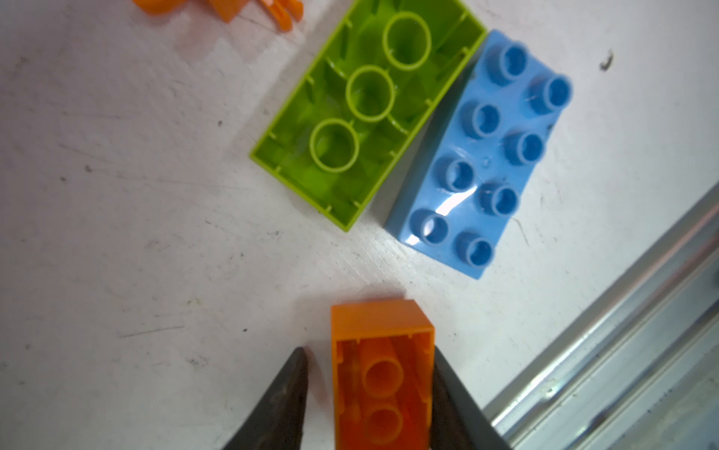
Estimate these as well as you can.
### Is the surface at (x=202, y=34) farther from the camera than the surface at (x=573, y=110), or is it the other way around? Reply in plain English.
That would be the surface at (x=573, y=110).

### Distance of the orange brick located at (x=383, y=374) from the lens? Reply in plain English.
Somewhere near 7.9 cm.

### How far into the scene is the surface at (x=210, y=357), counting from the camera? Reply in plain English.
9.2 cm from the camera.

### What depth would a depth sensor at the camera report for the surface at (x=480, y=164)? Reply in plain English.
Maybe 7.6 cm.

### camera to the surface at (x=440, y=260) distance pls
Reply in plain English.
About 7.9 cm.

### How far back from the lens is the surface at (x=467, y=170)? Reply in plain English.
Looks like 7.3 cm.

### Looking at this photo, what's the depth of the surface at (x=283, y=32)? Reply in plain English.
About 8.1 cm from the camera.

